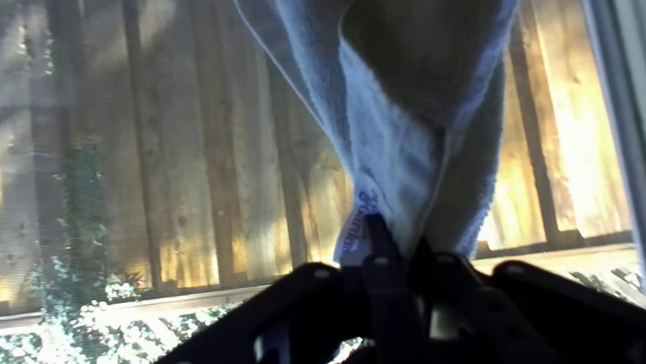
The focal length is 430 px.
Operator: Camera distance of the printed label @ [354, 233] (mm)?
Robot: About 159 millimeters.
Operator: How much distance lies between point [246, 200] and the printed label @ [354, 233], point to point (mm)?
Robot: About 1445 millimeters apart.
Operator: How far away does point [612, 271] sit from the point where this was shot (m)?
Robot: Point [612, 271] sits about 1.426 meters away.
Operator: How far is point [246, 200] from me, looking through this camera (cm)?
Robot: 157.3 centimeters.
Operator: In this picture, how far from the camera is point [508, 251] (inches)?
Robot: It's 58.3 inches away.
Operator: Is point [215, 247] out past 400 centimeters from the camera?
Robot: nope
